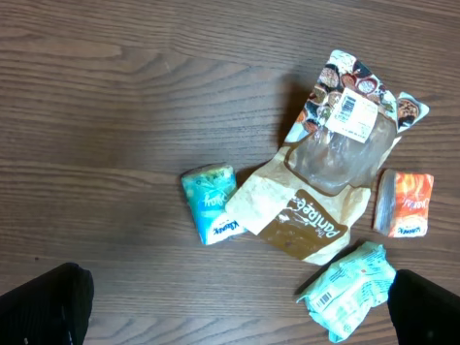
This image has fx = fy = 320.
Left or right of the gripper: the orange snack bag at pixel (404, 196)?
right
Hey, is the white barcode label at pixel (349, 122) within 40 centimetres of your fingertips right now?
yep
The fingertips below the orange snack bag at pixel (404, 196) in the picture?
yep
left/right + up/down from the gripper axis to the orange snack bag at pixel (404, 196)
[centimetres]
right by 18.6 centimetres and down by 10.7 centimetres
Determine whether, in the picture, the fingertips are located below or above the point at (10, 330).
above
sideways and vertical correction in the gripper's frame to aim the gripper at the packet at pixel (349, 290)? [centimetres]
right by 12.8 centimetres and down by 20.8 centimetres
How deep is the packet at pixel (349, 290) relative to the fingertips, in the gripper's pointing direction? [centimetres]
19.3 centimetres
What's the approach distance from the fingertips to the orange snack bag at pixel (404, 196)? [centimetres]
23.3 centimetres
